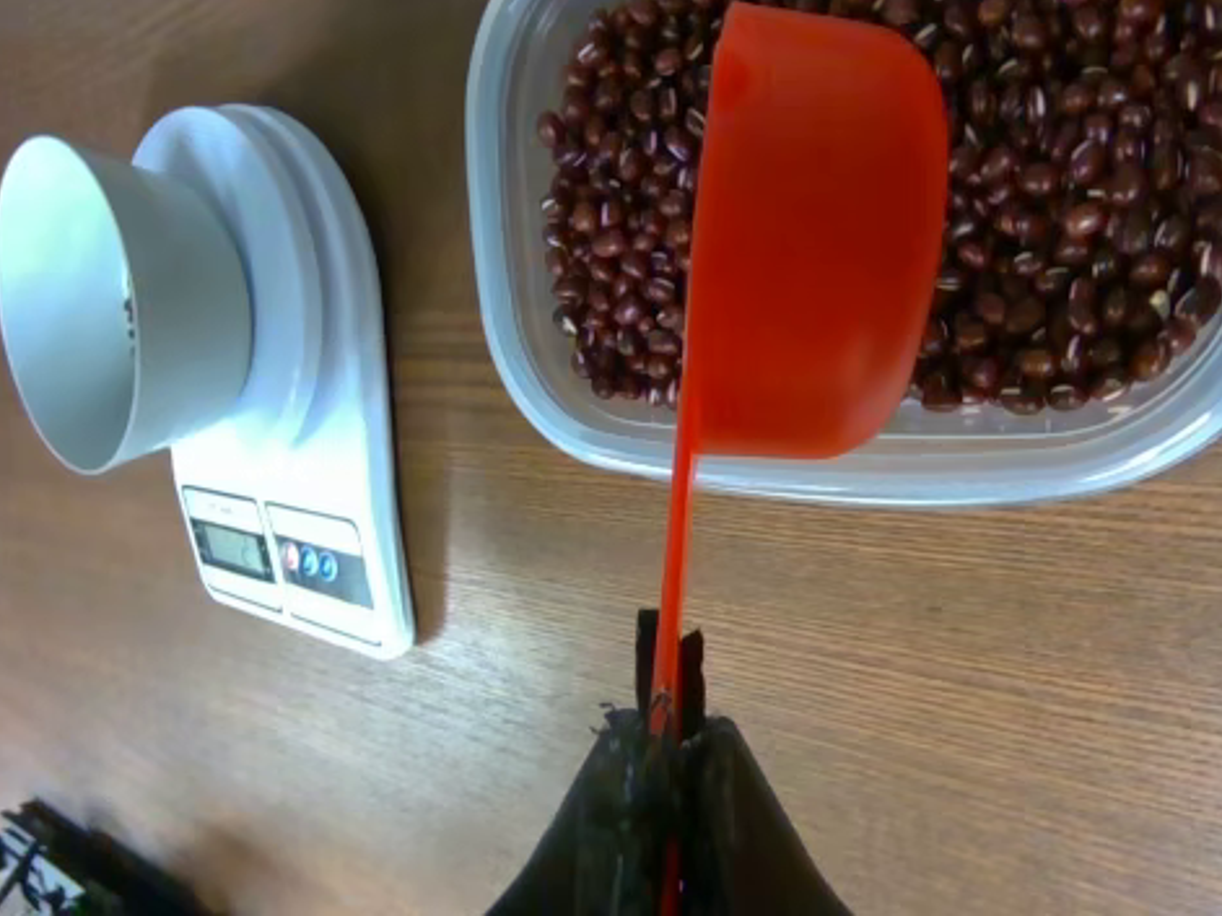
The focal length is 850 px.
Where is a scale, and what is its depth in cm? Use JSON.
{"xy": [286, 489], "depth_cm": 35.1}
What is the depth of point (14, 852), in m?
0.665
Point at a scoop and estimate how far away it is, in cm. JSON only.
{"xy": [823, 164], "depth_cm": 9.8}
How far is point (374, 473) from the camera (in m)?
0.325
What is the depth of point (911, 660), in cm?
23.0
